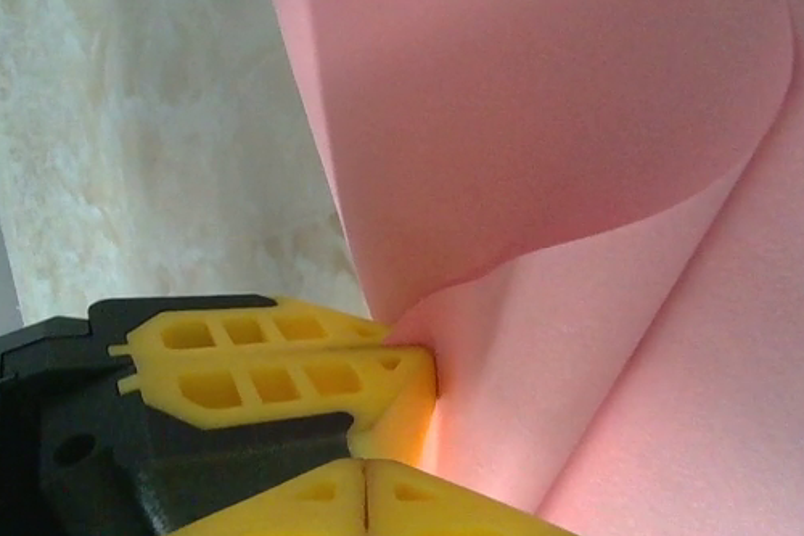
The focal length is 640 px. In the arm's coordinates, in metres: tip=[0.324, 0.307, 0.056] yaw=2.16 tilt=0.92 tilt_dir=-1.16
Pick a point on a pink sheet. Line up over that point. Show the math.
Pink sheet: at (545, 55)
Going straight down, the gripper lands at: (539, 401)
Gap right in the picture: about -0.006 m
Gap up in the picture: about 0.062 m
Picture right, in the arm's axes = (cos(yaw), sin(yaw)) = (cos(2.16), sin(2.16)) = (-0.556, 0.831)
Picture up, in the arm's axes = (-sin(yaw), cos(yaw)) = (-0.831, -0.556)
Move = gap right * picture right + gap up * picture up = -0.006 * (-0.556, 0.831) + 0.062 * (-0.831, -0.556) = (-0.048, -0.039) m
Target = tip + move = (0.324, 0.307) + (-0.048, -0.039) = (0.276, 0.268) m
Distance to move = sqrt((-0.048)^2 + (-0.039)^2) = 0.062 m
Lined up before moving (within 0.02 m)? 0.062 >= 0.02, so no
